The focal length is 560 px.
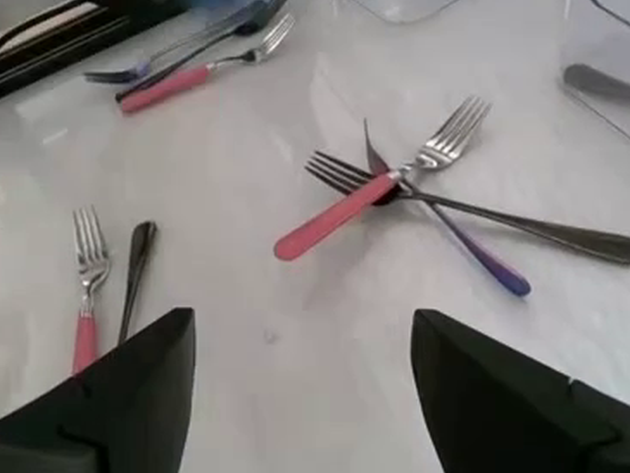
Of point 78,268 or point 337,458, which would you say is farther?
point 78,268

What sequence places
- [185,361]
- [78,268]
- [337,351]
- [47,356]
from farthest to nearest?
[78,268], [47,356], [337,351], [185,361]

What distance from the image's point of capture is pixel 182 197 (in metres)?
0.461

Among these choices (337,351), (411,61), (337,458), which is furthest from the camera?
(411,61)

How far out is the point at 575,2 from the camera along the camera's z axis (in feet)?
1.606

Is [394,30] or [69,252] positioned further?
[394,30]

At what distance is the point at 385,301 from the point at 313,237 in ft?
0.202

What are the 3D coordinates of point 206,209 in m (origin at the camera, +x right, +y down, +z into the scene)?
(-0.089, -0.022, 0.447)

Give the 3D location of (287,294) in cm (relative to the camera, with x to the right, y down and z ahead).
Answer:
(-2.0, 4.0, 38.2)

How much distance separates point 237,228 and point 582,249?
232mm

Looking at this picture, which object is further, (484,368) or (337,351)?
(337,351)

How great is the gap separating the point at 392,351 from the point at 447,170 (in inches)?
5.77

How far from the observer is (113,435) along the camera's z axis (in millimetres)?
61

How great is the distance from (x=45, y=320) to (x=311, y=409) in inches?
8.94

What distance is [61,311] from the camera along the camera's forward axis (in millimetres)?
417

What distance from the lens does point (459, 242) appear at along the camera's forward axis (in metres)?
0.378

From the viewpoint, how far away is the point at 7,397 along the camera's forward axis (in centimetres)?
38.0

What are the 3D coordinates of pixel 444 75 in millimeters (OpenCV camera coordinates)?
(105, -133, 476)

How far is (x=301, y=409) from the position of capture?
1.089 ft

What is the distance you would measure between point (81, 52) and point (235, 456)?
0.520 meters

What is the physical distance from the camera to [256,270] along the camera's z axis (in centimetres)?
39.9

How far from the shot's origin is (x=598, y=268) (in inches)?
13.63

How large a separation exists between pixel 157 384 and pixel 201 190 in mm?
396
